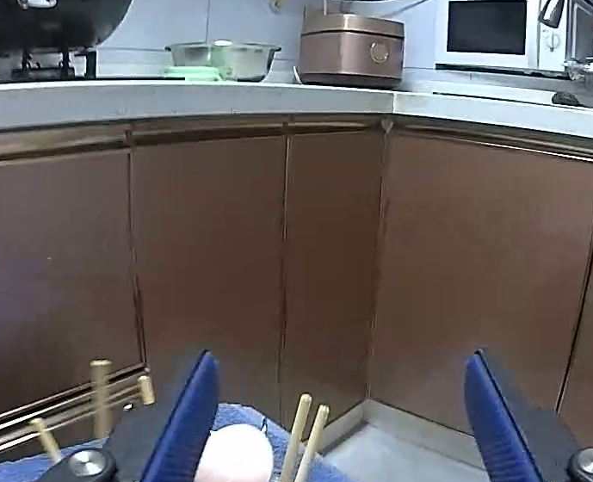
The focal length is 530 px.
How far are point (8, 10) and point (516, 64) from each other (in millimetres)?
1261

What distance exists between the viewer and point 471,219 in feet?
3.238

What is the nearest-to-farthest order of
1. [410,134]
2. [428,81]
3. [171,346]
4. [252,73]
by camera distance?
[171,346]
[410,134]
[252,73]
[428,81]

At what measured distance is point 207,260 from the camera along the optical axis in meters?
0.772

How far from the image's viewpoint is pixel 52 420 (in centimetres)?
60.2

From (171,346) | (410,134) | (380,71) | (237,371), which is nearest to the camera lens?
(171,346)

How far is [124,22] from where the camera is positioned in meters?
1.156

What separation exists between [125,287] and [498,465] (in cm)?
63.8

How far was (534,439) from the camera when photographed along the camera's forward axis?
81 mm

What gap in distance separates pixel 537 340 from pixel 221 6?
116.1 centimetres

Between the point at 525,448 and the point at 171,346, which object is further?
the point at 171,346

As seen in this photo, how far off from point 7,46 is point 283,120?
0.473 metres

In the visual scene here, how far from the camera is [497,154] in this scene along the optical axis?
92.4 cm

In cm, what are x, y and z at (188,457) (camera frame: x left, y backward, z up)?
(2.1, -9.5, -4.2)

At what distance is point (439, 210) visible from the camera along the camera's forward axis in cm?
103.1

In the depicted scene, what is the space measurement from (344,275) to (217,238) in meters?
0.366

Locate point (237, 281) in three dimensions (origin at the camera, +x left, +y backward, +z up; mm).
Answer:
(94, -830, -64)

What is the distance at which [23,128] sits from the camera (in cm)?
51.4

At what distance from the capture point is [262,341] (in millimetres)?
907

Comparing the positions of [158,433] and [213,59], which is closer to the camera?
[158,433]

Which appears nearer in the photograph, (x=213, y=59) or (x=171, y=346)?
(x=171, y=346)

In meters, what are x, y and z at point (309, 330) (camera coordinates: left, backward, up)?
(-0.024, -1.012, -0.174)

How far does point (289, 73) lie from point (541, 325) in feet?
3.564
